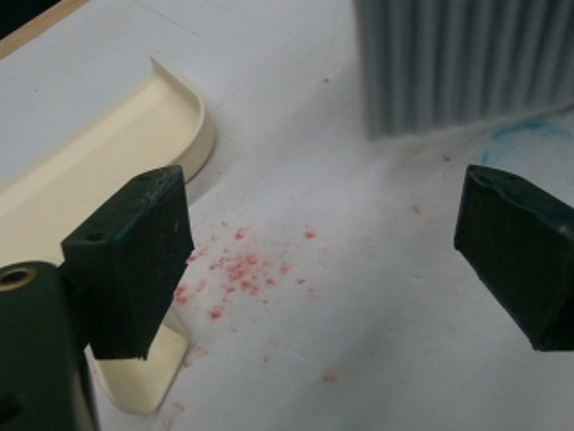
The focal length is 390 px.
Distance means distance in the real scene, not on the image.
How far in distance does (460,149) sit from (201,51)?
185 millimetres

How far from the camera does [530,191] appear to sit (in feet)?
0.281

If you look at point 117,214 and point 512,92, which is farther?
point 512,92

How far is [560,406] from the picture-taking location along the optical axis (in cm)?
11.3

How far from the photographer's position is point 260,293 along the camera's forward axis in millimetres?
160

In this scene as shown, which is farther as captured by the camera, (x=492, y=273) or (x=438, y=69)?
(x=438, y=69)

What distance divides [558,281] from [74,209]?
223mm

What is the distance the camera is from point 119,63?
288mm

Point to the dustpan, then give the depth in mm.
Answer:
(58, 180), 234 mm

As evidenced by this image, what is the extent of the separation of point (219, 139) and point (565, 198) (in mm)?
164

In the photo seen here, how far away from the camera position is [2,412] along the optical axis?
51 millimetres

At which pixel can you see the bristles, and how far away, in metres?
[515, 61], 0.141 metres

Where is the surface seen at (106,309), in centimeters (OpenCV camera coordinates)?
(-3.5, 1.8, 7.7)

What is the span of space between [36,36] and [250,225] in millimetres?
357

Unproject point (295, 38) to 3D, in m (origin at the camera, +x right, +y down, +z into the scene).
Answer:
(0.005, -0.111, 0.244)

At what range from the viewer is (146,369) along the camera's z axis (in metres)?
0.147

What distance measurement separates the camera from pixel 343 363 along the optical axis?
137mm

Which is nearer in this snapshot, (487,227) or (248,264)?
(487,227)

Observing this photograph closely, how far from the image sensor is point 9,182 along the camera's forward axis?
24.5cm
